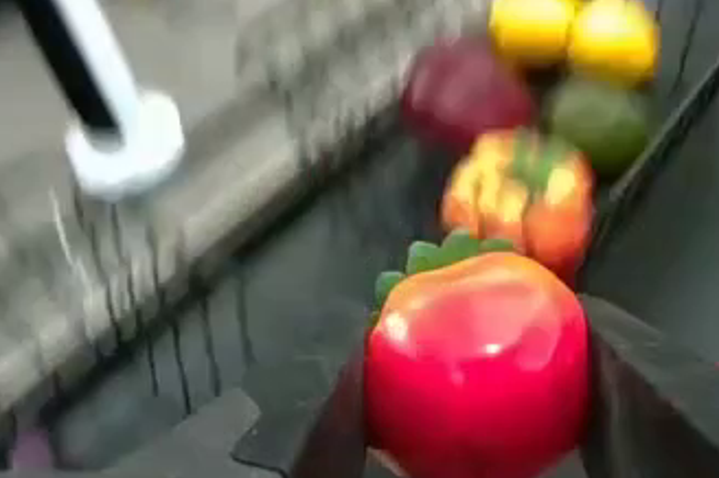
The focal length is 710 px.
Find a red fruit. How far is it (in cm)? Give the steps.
Pixel: (465, 99)
Opposite edges: (404, 115), (511, 71)
Size in pixels = sqrt((511 - 404)^2 + (115 - 71)^2) = 116 px
Physical size ≈ 7.3 cm
Distance from the camera = focal length * physical size / size in pixels = 710 * 7.3 / 116 = 44.7 cm
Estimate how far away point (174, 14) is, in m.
2.393
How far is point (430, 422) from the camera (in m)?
0.089
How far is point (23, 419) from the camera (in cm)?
36.3
